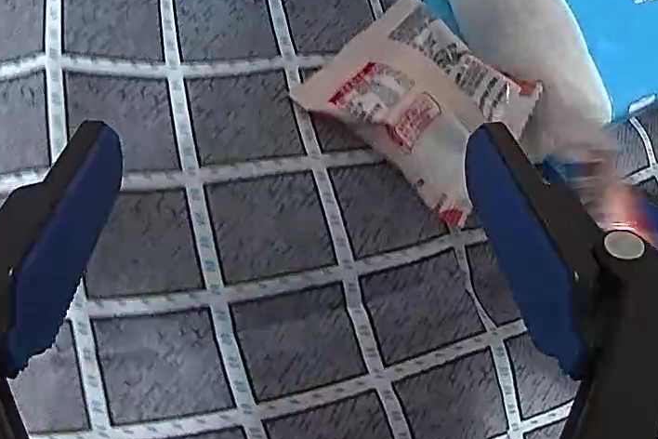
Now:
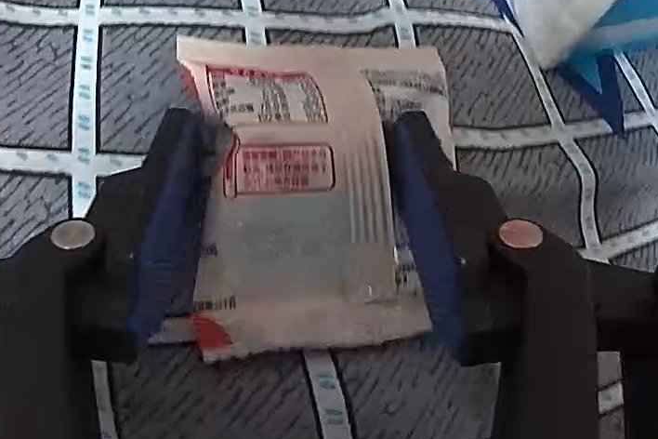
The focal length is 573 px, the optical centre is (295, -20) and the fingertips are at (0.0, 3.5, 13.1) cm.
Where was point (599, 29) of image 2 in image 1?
[569, 146]
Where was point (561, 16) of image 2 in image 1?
[542, 133]
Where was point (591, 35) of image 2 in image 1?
[562, 150]
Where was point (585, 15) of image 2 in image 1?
[560, 137]
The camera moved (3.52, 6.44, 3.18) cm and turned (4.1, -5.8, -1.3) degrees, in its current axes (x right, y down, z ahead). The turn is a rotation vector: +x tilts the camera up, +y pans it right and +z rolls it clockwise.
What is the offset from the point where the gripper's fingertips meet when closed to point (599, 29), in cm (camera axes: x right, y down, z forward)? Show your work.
In image 1: (569, 146)
Lens distortion: too large to triangulate
Depth ≈ 14.6 cm
Right of the camera ≈ 8.6 cm
Down from the camera ≈ 1.4 cm
Offset = (right, down, depth) - fingertips = (8.6, 1.4, 14.6) - (0.0, 3.5, 13.1) = (8.6, -2.1, 1.5) cm
Between the fingers? no
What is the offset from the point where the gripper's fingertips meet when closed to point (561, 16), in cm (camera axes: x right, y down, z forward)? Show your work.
In image 1: (542, 133)
Lens distortion: too large to triangulate
Depth ≈ 15.2 cm
Right of the camera ≈ 7.7 cm
Down from the camera ≈ 1.0 cm
Offset = (right, down, depth) - fingertips = (7.7, 1.0, 15.2) - (0.0, 3.5, 13.1) = (7.7, -2.5, 2.1) cm
Between the fingers? no
